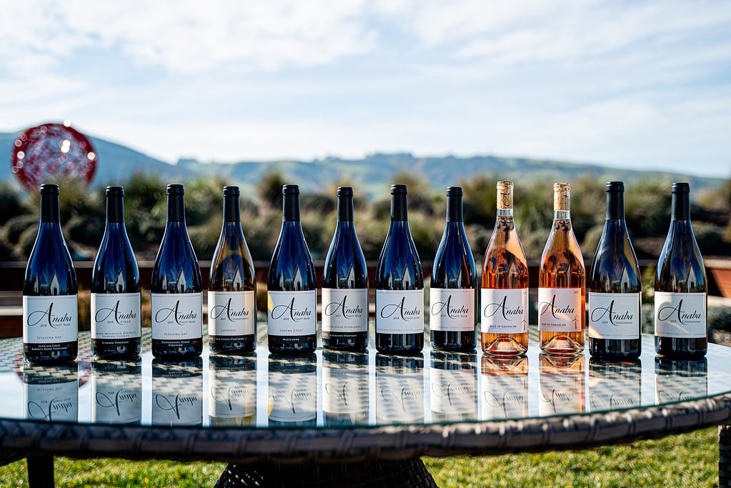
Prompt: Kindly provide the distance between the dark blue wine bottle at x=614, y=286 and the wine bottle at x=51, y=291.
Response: approx. 3.2 feet

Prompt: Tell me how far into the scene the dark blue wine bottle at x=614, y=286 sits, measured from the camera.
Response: approx. 5.0 feet

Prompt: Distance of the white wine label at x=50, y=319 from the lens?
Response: approx. 4.8 feet

